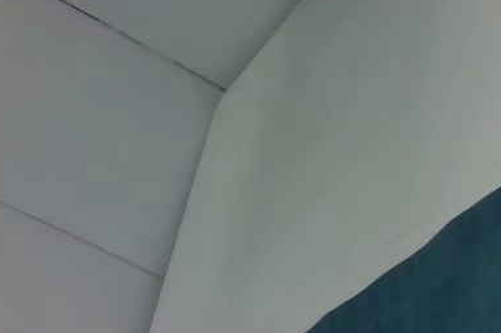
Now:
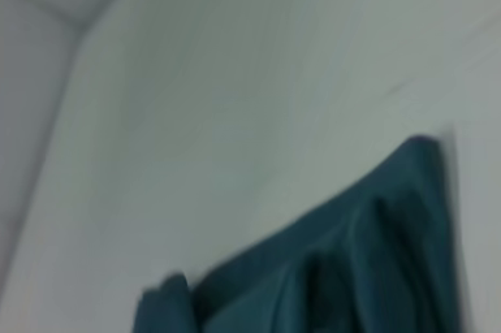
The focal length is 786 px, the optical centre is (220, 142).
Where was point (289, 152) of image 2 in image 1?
[433, 202]
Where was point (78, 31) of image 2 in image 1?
[217, 92]
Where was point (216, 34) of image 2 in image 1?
[355, 90]
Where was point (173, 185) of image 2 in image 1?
[314, 235]
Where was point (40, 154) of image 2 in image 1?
[181, 207]
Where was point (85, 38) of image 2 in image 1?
[223, 98]
